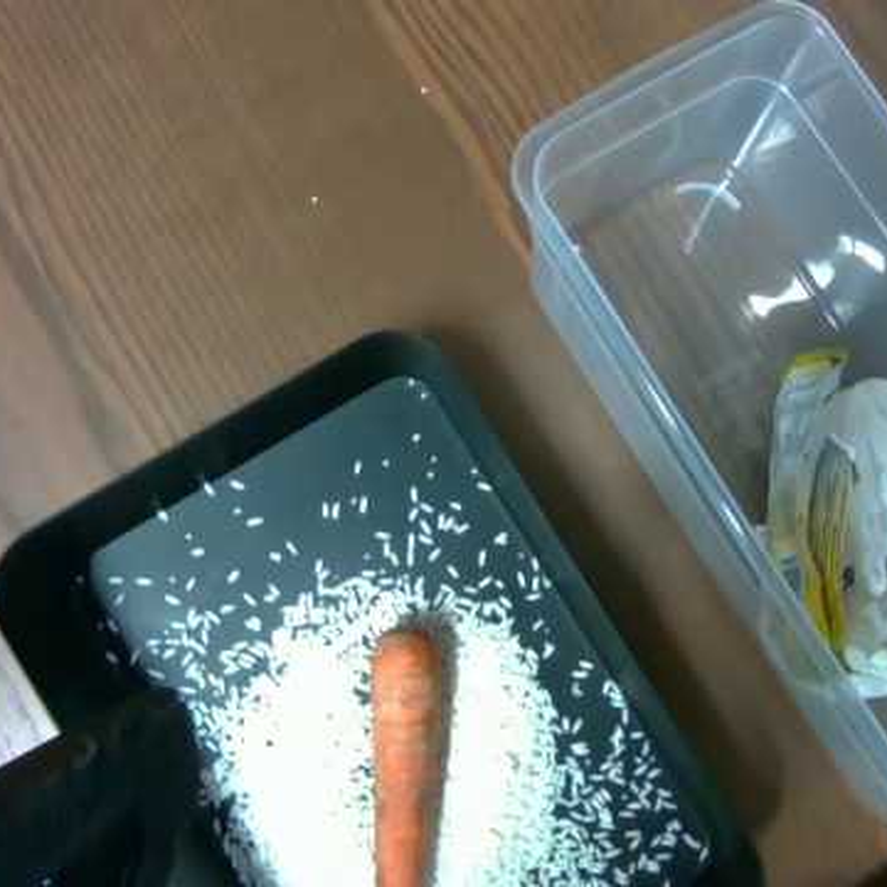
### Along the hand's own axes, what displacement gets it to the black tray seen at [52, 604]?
left: 202 mm; down: 123 mm; forward: 183 mm

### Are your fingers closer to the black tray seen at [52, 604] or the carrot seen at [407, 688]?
carrot

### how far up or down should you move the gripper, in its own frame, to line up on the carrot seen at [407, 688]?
down: 150 mm

